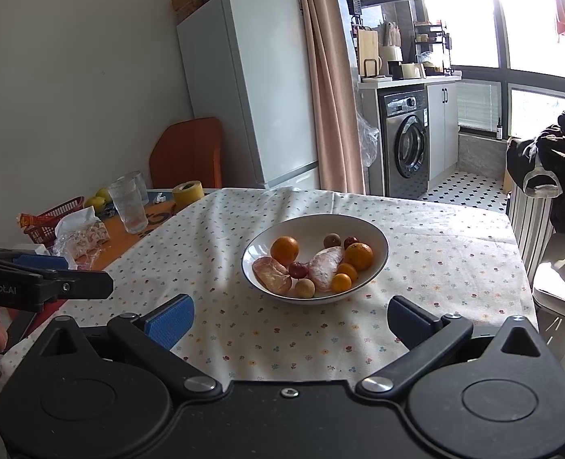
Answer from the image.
### Do you think point (514, 144) or point (69, 207) is closer to the camera?
Closer: point (69, 207)

### Which is at less depth: the tablecloth near (422, 249) or point (246, 0)?
That's the tablecloth near (422, 249).

### how far away is the tablecloth near (422, 249) from point (514, 144)
Approximately 36.6 inches.

### Estimate the real-world distance between point (67, 40) and point (246, 0).
I get 34.7 inches.

### Based on this photo, what's the distance between point (69, 207) and point (405, 254)?
That's roughly 37.2 inches.

### depth of point (67, 40)
37.2 inches.

### How far off is point (64, 309) from whoever took this picture?
Roughly 17.1 inches.

### Straight-line distance, point (64, 309) to point (483, 197)?
I'd say 100.0 inches.

